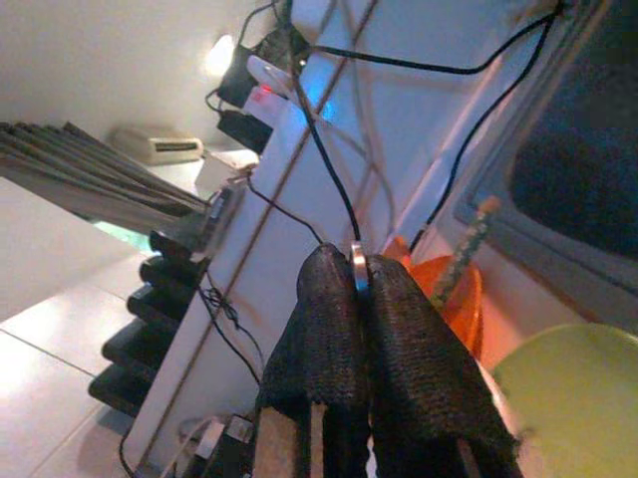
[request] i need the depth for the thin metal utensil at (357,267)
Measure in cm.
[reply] Roughly 8.6 centimeters.
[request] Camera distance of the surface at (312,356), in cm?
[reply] Roughly 6.2 centimeters.
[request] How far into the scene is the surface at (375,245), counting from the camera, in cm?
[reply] Roughly 53.9 centimeters.
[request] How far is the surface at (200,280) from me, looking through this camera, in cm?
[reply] Roughly 55.1 centimeters.
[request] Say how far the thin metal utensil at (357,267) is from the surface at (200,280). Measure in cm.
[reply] Roughly 49.8 centimeters.
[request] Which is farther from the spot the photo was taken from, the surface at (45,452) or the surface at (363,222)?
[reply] The surface at (45,452).
